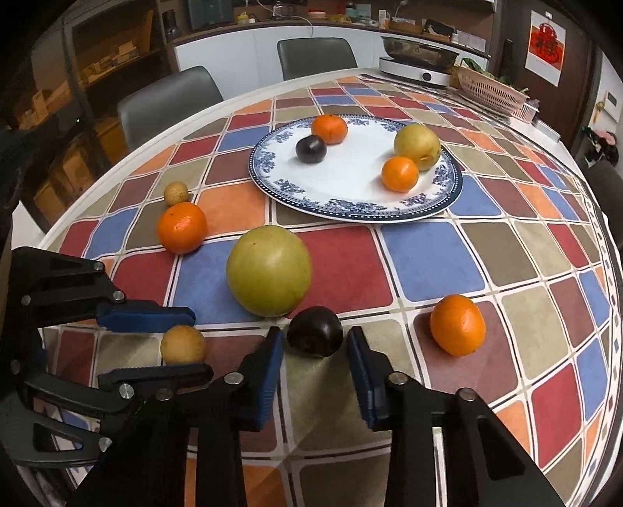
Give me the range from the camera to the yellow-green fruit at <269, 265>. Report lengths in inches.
4.4
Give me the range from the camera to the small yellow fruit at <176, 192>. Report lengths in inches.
7.3
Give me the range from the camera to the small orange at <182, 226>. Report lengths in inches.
5.7
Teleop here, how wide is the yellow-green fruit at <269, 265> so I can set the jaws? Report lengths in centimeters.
4.4
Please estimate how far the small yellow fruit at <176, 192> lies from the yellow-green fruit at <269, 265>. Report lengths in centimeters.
14.6
